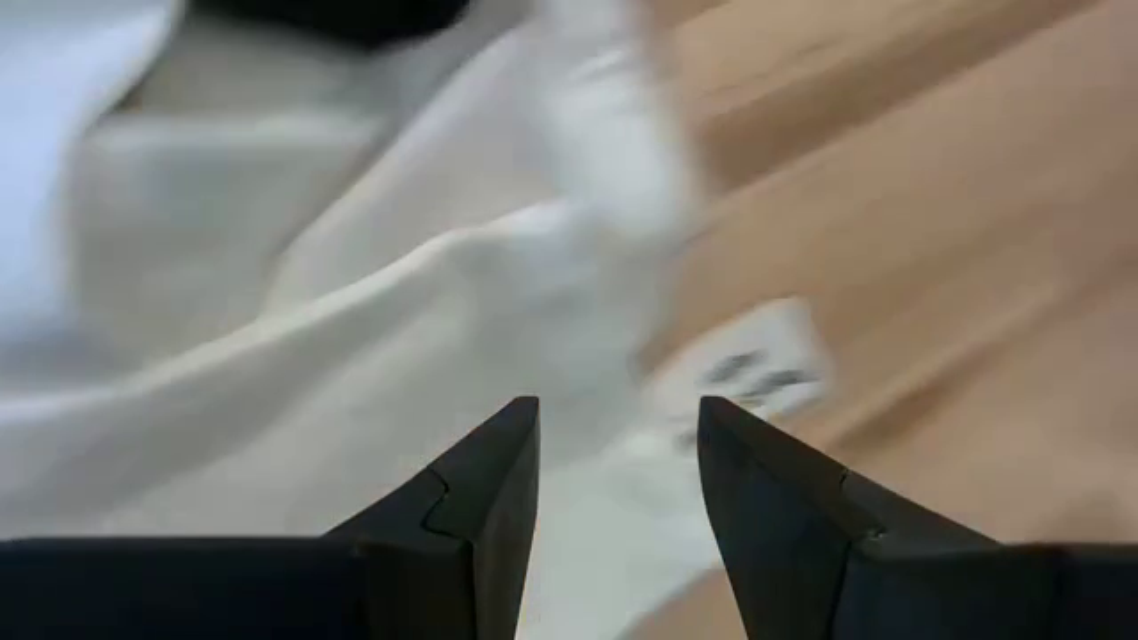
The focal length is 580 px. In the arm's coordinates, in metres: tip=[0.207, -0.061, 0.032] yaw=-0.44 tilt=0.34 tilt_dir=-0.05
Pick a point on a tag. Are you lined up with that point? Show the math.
Tag: at (747, 363)
Going straight down, the gripper lands at: (562, 366)
Gap right in the image ≈ 0.055 m
Gap up in the image ≈ -0.004 m
Image right, in the arm's axes = (cos(yaw), sin(yaw)) = (cos(-0.44), sin(-0.44)) = (0.905, -0.426)
Image up, in the arm's axes = (-sin(yaw), cos(yaw)) = (0.426, 0.905)
Move = gap right × image right + gap up × image up = 0.055 × (0.905, -0.426) + (-0.004) × (0.426, 0.905) = (0.048, -0.027) m
Target = tip + move = (0.207, -0.061) + (0.048, -0.027) = (0.255, -0.088) m
Length of the move = √(0.048² + (-0.027)²) = 0.055 m
Lined up (within 0.02 m)? 0.055 ≥ 0.02, so no
